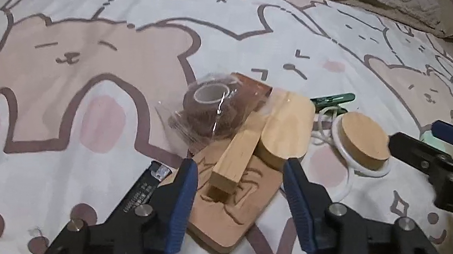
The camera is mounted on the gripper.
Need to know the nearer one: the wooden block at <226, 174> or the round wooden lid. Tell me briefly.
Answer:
Looks like the wooden block.
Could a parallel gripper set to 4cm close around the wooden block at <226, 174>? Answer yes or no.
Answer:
Yes.
